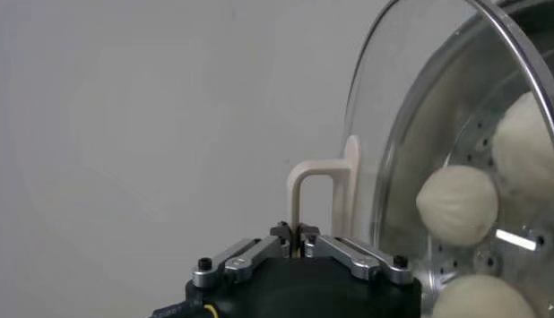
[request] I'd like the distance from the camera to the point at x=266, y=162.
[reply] about 52.4 cm
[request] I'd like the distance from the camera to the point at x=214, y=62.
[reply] about 49.6 cm
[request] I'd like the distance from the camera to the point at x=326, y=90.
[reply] about 50.2 cm
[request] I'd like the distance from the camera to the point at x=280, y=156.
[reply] about 52.2 cm
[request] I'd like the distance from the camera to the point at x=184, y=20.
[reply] about 48.6 cm
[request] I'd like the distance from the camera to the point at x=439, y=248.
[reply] about 32.0 cm
